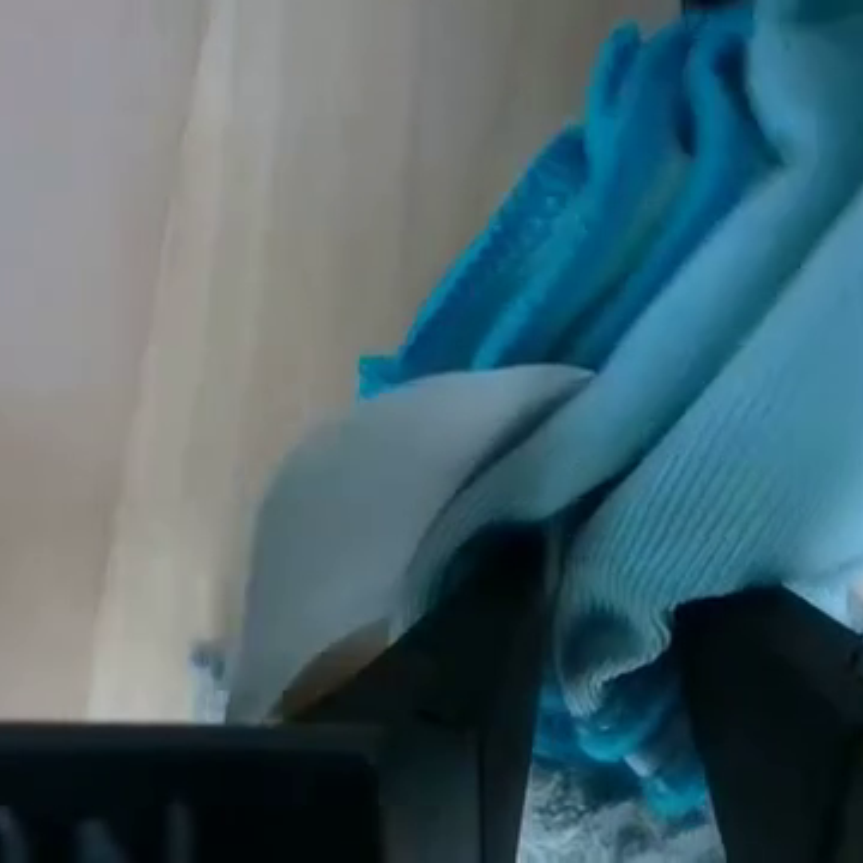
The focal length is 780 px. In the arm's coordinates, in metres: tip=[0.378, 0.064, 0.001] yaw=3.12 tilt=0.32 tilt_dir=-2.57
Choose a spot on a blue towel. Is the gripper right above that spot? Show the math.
Blue towel: pixel (758, 451)
Where the gripper would land: (591, 556)
Offset right in the image ~ 0.007 m
Offset up in the image ~ 0.022 m
Image right, in the arm's axes = (cos(yaw), sin(yaw)) = (cos(3.12), sin(3.12)) = (-1.000, 0.022)
Image up, in the arm's axes = (-sin(yaw), cos(yaw)) = (-0.022, -1.000)
Move = offset right * image right + offset up * image up = 0.007 * (-1.000, 0.022) + 0.022 * (-0.022, -1.000) = (-0.007, -0.022) m
Target = tip + move = (0.378, 0.064) + (-0.007, -0.022) = (0.371, 0.042) m
Distance to move = sqrt((-0.007)**2 + (-0.022)**2) = 0.023 m
Lined up (within 0.02 m)? 0.023 >= 0.02, so no
